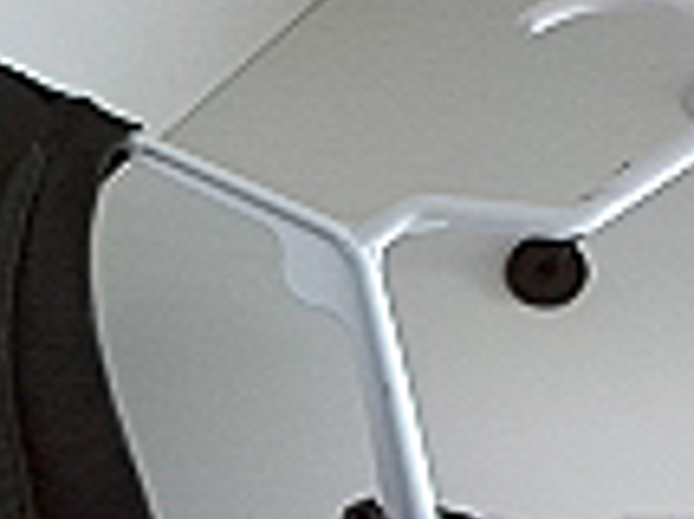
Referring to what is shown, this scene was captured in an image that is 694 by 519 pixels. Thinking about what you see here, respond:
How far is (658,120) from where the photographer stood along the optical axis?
1.103 feet

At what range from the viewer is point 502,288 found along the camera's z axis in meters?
0.308

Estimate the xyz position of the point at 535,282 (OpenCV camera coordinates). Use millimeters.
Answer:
(95, 12, 306)

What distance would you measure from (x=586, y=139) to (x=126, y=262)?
268mm

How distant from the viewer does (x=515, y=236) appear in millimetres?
317

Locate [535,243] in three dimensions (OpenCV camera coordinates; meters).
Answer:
(0.097, -0.008, 0.314)

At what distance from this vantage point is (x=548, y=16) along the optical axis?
362mm

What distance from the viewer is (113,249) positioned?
1.085ft

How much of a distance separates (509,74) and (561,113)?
0.038 m

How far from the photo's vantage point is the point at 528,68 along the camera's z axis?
353 mm

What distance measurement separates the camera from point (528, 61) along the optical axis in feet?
1.163

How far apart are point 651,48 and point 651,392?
0.639ft

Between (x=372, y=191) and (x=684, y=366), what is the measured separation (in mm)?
176

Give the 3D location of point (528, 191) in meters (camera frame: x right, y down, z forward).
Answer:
(0.097, -0.036, 0.327)

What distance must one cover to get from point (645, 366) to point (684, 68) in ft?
0.568

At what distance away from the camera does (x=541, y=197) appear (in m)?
0.325

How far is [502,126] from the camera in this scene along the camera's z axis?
342 millimetres

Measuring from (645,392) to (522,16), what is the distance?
225 mm
